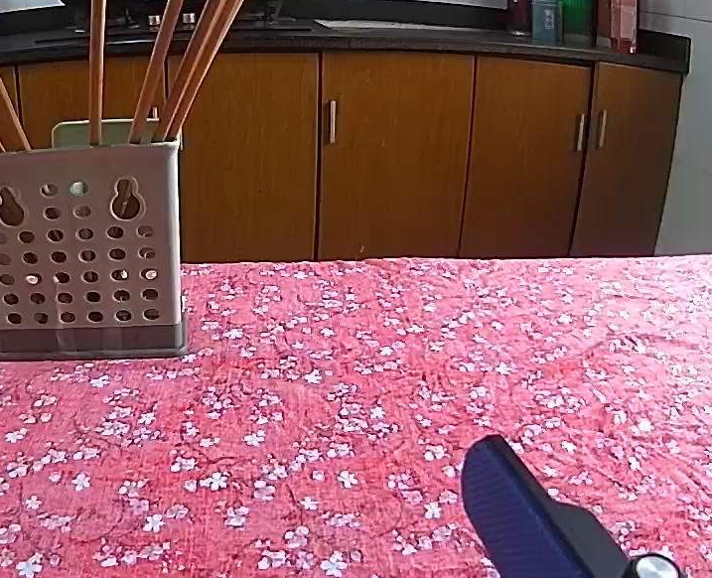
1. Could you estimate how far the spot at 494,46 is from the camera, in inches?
58.2 in.
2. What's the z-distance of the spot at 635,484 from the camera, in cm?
It's 29.8 cm away.
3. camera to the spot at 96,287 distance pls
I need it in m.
Around 0.342 m.
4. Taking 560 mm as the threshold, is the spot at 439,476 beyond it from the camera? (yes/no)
No
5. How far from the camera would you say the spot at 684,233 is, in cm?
About 172.4 cm.
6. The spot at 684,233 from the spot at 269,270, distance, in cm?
Looks like 166.6 cm.
